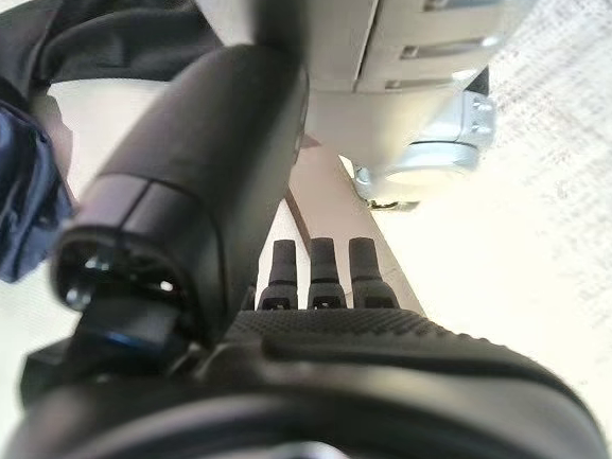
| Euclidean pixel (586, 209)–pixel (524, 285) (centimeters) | 16.0 |
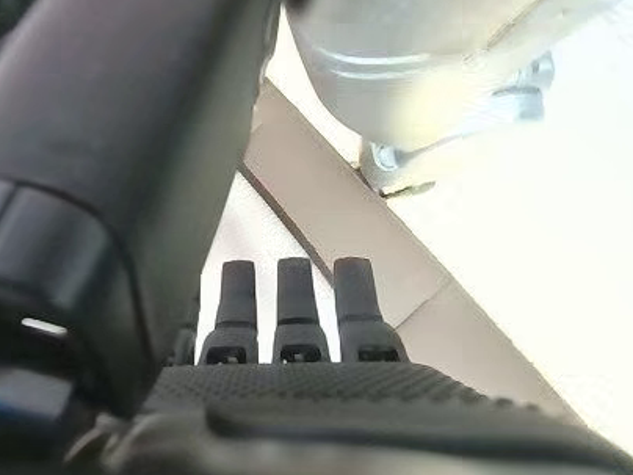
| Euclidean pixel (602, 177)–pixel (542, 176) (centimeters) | 6.8 |
